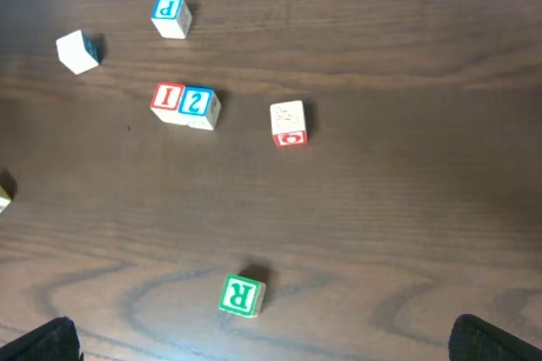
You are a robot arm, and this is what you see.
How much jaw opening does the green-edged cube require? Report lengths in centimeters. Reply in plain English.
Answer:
Around 3.3 centimetres, I'd say.
